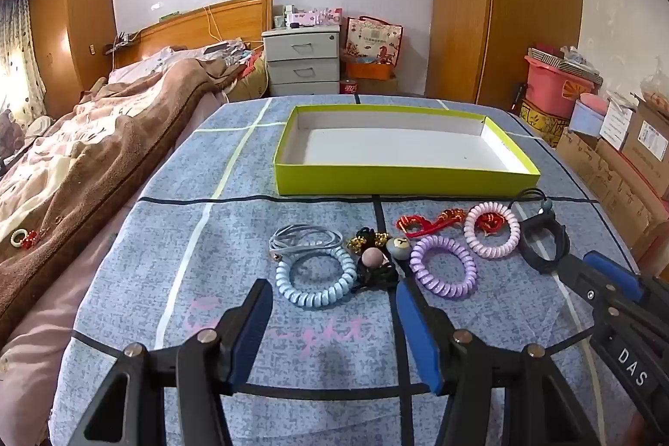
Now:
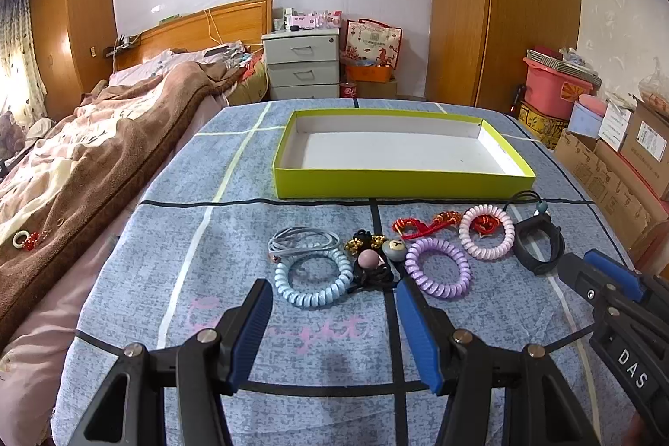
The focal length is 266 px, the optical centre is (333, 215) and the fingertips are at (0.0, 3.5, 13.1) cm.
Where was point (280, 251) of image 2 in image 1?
[281, 249]
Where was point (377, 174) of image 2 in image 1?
[380, 171]
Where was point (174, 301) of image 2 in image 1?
[172, 300]
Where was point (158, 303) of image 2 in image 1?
[156, 303]
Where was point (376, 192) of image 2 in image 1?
[379, 189]
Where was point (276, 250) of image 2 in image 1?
[277, 249]
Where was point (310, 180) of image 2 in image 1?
[312, 176]
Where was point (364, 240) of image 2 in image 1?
[368, 238]
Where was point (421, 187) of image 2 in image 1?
[425, 184]
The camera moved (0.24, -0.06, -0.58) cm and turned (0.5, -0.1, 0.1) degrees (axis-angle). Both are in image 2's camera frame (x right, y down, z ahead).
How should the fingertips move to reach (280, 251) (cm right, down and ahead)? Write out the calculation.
Match in image 1: (281, 249)
Lens distortion: small
With the camera's turn undone = (281, 249) rotated by (-0.5, 0.1, -0.1) degrees = (281, 251)
Parallax in x = 281 - 280 = 1 px, too small to triangulate
Estimated depth ≈ 18.8 cm
Right of the camera = (x - centre x) × depth / focal length = (280 - 333) × 18.8 / 266 = -3.7 cm
Down from the camera = (y - centre y) × depth / focal length = (251 - 215) × 18.8 / 266 = 2.5 cm
Offset = (right, down, depth) - fingertips = (-3.7, 2.5, 18.8) - (0.0, 3.5, 13.1) = (-3.7, -1.0, 5.7) cm
Between the fingers? no
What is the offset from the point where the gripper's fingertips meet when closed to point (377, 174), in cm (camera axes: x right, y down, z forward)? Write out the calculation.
Match in image 1: (380, 171)
Lens distortion: small
With the camera's turn undone = (380, 171) rotated by (-0.5, 0.1, -0.1) degrees = (380, 173)
Parallax in x = 380 - 377 = 3 px, too small to triangulate
Estimated depth ≈ 22.7 cm
Right of the camera = (x - centre x) × depth / focal length = (377 - 333) × 22.7 / 266 = 3.8 cm
Down from the camera = (y - centre y) × depth / focal length = (174 - 215) × 22.7 / 266 = -3.5 cm
Offset = (right, down, depth) - fingertips = (3.8, -3.5, 22.7) - (0.0, 3.5, 13.1) = (3.8, -7.0, 9.6) cm
Between the fingers? no
